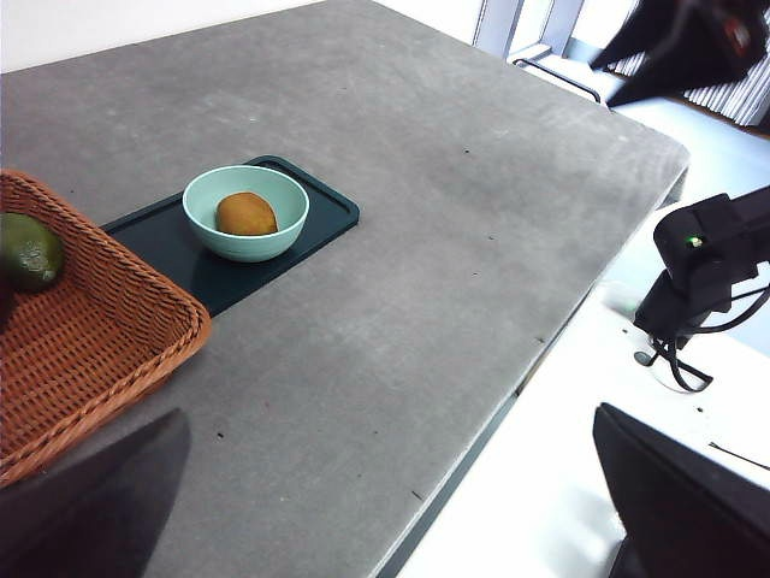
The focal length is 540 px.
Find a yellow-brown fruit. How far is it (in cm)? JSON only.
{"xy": [247, 213], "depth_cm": 54.2}
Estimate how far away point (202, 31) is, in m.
0.933
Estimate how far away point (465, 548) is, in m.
0.393
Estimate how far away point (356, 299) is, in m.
0.554
